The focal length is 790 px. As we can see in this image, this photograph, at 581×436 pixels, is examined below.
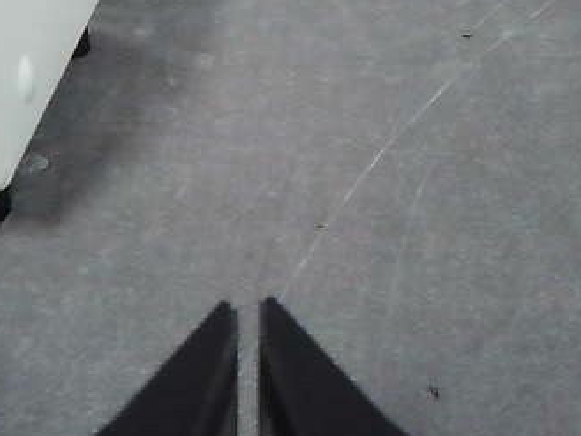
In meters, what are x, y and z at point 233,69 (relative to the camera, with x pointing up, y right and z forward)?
(0.080, -0.030, 0.422)

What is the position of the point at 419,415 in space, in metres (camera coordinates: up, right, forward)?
(-0.060, 0.039, 0.254)

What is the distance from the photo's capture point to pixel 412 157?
0.359 meters

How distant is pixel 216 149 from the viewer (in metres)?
0.364

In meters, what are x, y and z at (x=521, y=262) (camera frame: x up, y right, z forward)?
(-0.016, 0.086, 0.307)

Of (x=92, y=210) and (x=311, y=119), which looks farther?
(x=311, y=119)

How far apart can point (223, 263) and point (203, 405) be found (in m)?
0.217

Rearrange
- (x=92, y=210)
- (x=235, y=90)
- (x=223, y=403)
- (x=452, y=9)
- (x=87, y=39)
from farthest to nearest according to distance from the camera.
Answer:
(x=452, y=9), (x=87, y=39), (x=235, y=90), (x=92, y=210), (x=223, y=403)

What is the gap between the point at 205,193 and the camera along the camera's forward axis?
33.8 cm

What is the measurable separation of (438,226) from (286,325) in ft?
0.718

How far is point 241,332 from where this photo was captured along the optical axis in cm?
27.9

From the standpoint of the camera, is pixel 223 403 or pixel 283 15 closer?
pixel 223 403

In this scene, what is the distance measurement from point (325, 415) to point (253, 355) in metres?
0.186

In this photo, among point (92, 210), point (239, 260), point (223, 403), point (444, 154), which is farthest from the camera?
point (444, 154)

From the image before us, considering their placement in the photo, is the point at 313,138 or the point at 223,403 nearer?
the point at 223,403

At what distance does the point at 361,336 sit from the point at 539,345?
58 mm

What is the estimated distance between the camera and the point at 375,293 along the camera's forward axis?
0.964 feet

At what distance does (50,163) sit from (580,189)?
22.9cm

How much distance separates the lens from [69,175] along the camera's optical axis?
1.138ft

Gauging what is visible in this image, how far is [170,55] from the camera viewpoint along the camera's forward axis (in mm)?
434

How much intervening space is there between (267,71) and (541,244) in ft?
0.572

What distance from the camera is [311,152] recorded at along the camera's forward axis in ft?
1.185

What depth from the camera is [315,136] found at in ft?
1.219
